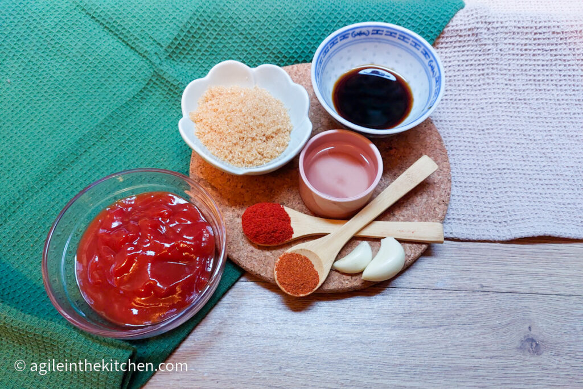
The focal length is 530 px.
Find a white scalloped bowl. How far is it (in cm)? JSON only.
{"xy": [249, 80], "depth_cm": 40.9}
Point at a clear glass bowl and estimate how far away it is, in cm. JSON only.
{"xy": [81, 219], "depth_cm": 38.0}
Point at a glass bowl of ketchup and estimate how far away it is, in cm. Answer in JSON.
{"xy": [135, 254], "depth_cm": 34.2}
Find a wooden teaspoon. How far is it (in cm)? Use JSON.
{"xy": [325, 227], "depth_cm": 38.1}
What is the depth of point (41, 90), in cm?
41.2
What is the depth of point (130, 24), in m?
0.424
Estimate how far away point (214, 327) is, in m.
0.378
